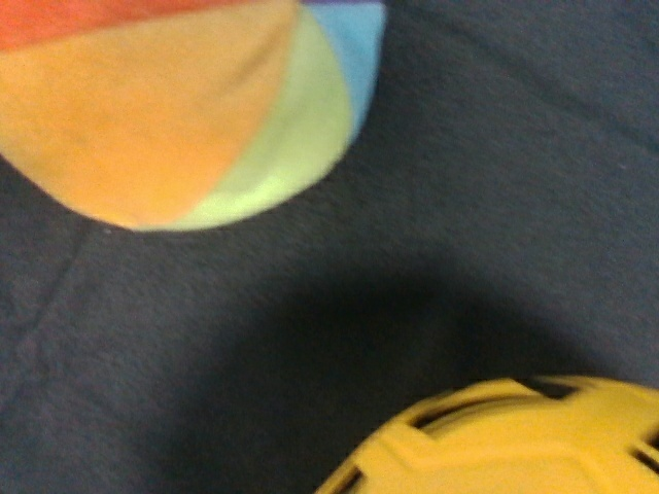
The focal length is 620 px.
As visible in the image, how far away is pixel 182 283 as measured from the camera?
22.3 centimetres

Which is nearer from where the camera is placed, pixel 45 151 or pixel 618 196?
pixel 45 151

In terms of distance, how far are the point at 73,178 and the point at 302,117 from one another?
0.05 m

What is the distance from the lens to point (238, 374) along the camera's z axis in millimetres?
223

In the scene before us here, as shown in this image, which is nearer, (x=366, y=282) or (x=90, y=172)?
(x=90, y=172)

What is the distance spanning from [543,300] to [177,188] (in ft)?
0.45

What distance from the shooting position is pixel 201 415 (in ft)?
0.73

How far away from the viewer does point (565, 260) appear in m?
0.22

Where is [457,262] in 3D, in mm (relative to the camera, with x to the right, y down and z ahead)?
(45, 5, 221)

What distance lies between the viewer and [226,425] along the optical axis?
223mm

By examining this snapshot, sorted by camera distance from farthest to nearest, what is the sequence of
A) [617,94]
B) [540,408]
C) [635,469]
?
1. [617,94]
2. [540,408]
3. [635,469]

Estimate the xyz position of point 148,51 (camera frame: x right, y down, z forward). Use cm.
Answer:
(-3.6, -3.9, 12.4)

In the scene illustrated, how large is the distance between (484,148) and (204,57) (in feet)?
0.40

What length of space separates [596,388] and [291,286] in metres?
0.11

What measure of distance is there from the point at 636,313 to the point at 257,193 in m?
0.14

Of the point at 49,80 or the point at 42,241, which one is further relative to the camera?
the point at 42,241

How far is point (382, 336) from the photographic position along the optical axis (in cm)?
22.1

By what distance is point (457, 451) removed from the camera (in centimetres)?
14.0

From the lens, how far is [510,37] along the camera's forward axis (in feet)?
0.72

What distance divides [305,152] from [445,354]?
10.1 cm

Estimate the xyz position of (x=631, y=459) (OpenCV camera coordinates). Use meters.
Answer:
(0.058, 0.041, 0.122)

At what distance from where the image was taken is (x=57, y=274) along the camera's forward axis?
22.5cm

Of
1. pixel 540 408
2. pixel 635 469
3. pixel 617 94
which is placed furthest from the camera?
pixel 617 94
